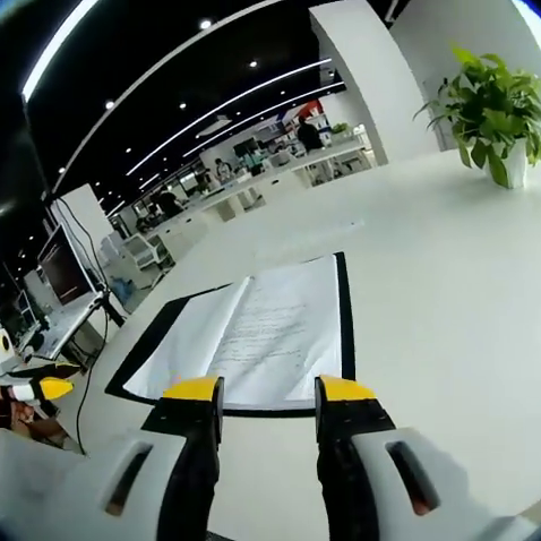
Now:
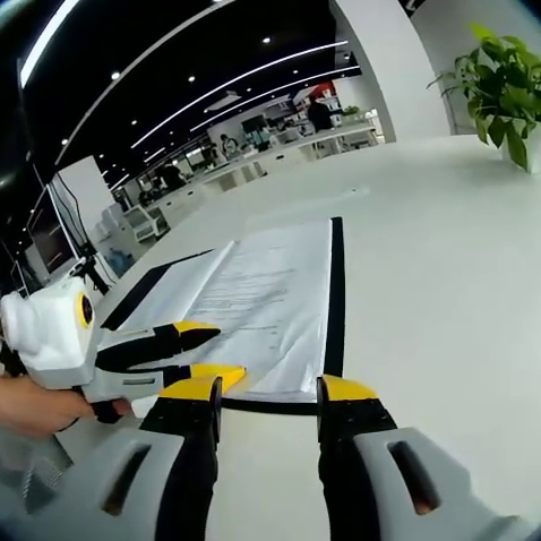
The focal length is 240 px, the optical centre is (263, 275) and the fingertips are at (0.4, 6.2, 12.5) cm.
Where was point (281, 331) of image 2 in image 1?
[304, 353]
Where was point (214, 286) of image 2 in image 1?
[239, 319]
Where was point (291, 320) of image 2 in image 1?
[311, 345]
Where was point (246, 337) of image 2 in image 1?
[275, 361]
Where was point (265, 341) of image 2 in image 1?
[291, 362]
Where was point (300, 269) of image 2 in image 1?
[314, 303]
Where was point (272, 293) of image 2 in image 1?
[293, 324]
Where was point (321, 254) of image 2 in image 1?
[330, 287]
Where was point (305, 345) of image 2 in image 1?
[324, 363]
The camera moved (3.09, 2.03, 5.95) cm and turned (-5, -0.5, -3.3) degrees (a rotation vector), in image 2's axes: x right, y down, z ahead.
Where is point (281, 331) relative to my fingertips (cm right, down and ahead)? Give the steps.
Same point in image 1: (304, 353)
Lens distortion: too large to triangulate
Estimated depth ≈ 21.0 cm
Right of the camera = (x − centre x) × depth ÷ focal length = (281 − 263) × 21.0 ÷ 240 = 1.6 cm
Down from the camera = (y − centre y) × depth ÷ focal length = (331 − 275) × 21.0 ÷ 240 = 4.9 cm
From the fingertips = (right, down, depth) − fingertips = (1.6, 4.9, 21.0) − (0.4, 6.2, 12.5) = (1.2, -1.3, 8.5) cm
Would the fingertips close on that exact spot? no
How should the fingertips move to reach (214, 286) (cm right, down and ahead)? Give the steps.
Same point in image 1: (239, 319)
Lens distortion: small
Without the rotation = (239, 319) rotated by (5, 0.5, 3.3) degrees = (240, 296)
Shift in x = 240 − 214 = 26 px
Pixels from centre = 240 − 263 = -23 px
Depth = (focal length × move right − pixels from centre × move ahead) ÷ shift = (240 × 3.09 − (-23) × 5.95) ÷ 26 = (741.6 − (-136.85)) ÷ 26 = 878.45 ÷ 26 = 33.8 cm
Right of the camera = (x − centre x) × depth ÷ focal length = (214 − 263) × 33.8 ÷ 240 = -6.9 cm
Down from the camera = (y − centre y) × depth ÷ focal length = (286 − 275) × 33.8 ÷ 240 = 1.5 cm
From the fingertips = (right, down, depth) − fingertips = (-6.9, 1.5, 33.8) − (0.4, 6.2, 12.5) = (-7.3, -4.7, 21.3) cm
Would the fingertips close on that exact spot? no
